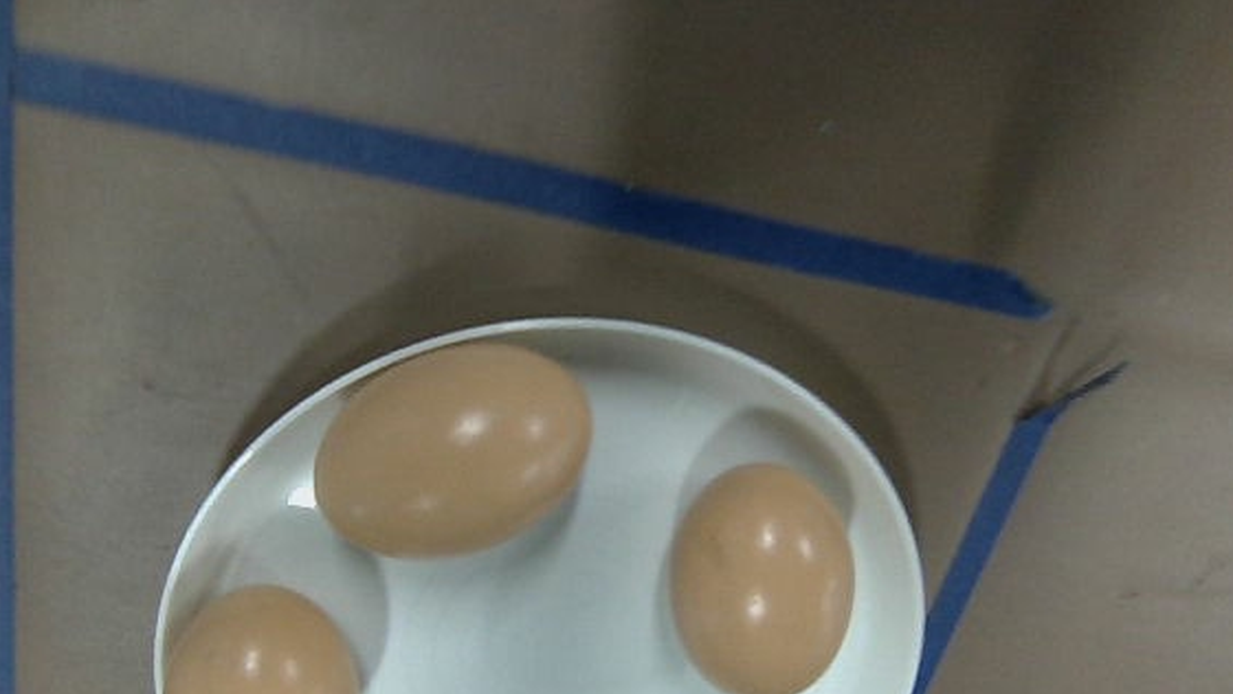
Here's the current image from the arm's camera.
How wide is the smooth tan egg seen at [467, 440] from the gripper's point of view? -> 0.054 metres
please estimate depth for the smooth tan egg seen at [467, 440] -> 0.198 metres
